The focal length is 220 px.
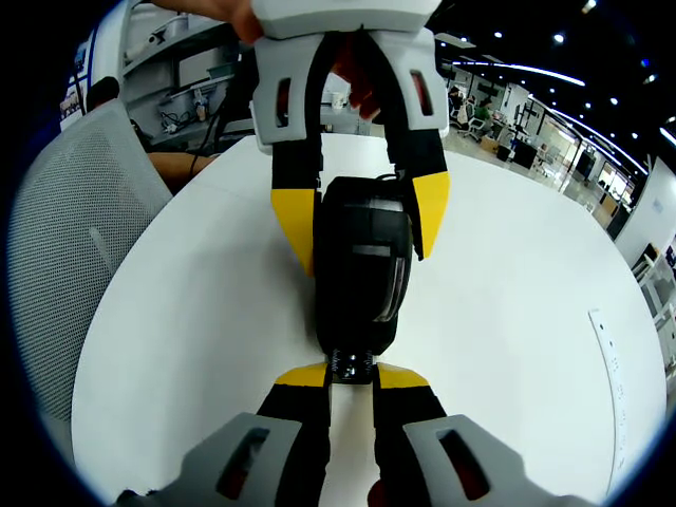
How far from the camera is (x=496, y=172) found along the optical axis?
41.5 cm

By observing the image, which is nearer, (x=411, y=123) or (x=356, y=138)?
(x=411, y=123)

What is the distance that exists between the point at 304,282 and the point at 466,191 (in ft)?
0.950

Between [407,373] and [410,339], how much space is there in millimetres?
53

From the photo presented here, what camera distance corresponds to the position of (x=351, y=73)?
0.315 feet

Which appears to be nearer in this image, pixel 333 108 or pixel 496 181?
pixel 496 181

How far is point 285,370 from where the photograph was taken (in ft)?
0.399

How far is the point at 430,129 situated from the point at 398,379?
11.8cm

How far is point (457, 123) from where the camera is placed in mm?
4073

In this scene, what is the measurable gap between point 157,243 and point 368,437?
0.866 ft

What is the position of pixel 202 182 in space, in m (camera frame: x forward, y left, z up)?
(0.274, 0.219, 0.117)

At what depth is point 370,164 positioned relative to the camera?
1.091 feet

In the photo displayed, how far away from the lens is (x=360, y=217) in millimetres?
99

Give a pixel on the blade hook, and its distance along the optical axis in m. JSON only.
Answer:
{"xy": [349, 365], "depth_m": 0.111}

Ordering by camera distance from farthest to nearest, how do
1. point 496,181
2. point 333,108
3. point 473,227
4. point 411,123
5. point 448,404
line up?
point 333,108
point 496,181
point 473,227
point 448,404
point 411,123

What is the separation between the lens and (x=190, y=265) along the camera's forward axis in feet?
0.549

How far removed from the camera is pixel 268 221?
0.216m

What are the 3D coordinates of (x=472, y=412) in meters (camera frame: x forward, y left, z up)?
(0.104, -0.082, -0.100)
